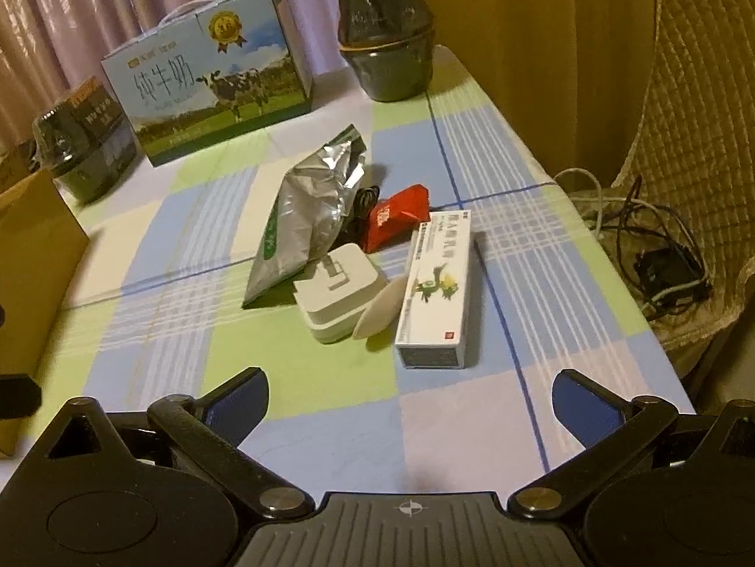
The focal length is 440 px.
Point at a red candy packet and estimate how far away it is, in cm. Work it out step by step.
Pixel: (406, 209)
Opposite edges: (366, 232), (429, 197)
Span in the image = √((429 - 366)² + (232 - 197)²) = 72 px
Actual span ≈ 5.9 cm
Depth = focal length × actual span / span in the image = 440 × 5.9 / 72 = 36.1 cm
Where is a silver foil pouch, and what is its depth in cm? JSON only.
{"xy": [318, 190], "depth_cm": 38.0}
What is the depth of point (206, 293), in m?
0.37
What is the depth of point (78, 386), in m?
0.32
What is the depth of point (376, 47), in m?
0.49
